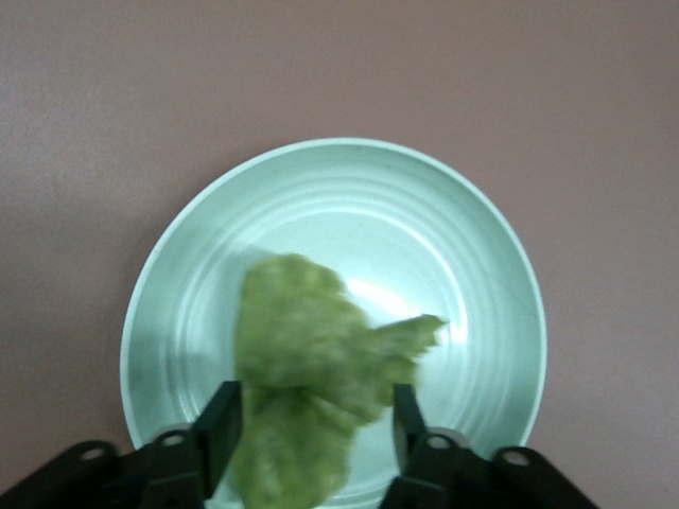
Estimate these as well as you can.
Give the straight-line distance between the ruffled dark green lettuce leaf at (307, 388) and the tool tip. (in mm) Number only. 21
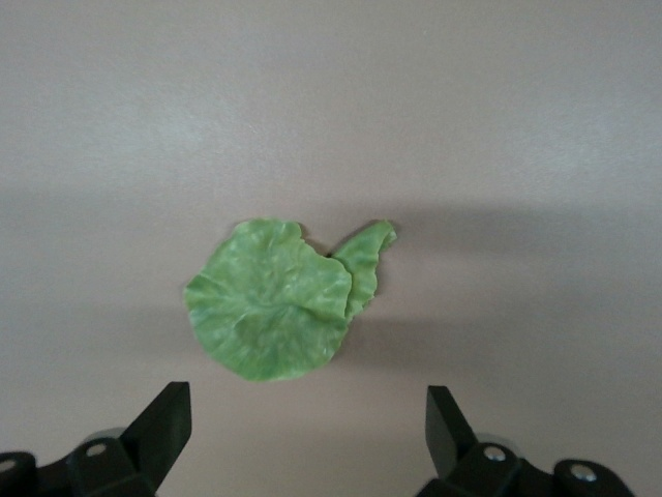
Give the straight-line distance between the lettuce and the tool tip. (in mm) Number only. 110
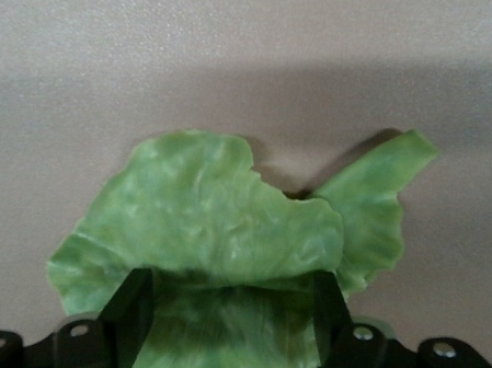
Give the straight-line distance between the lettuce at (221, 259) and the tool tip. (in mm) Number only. 30
